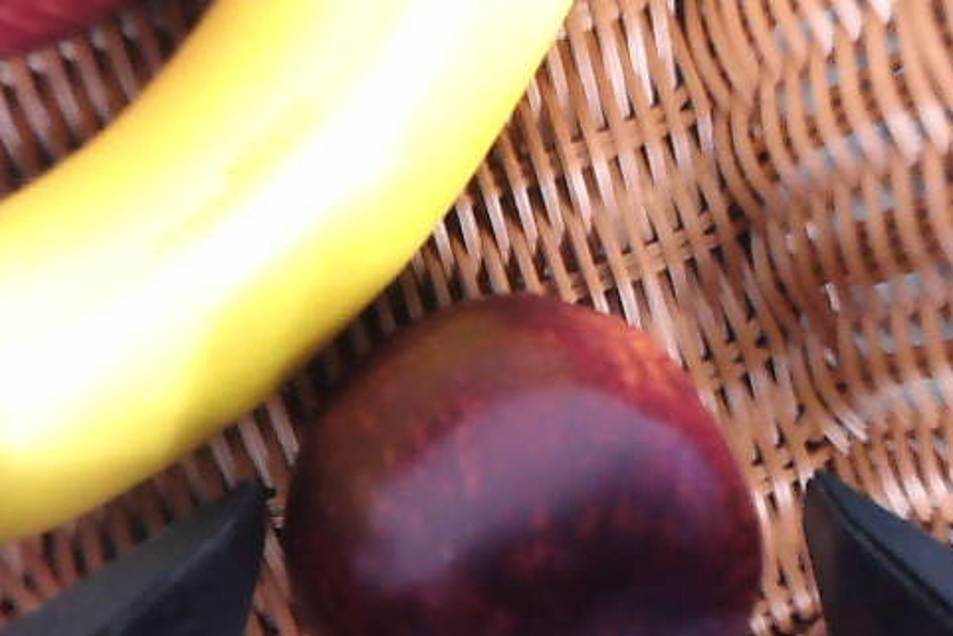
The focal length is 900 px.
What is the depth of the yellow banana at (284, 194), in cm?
11.9
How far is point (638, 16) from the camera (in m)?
0.16
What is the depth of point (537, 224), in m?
0.16
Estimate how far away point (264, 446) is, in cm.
15.4
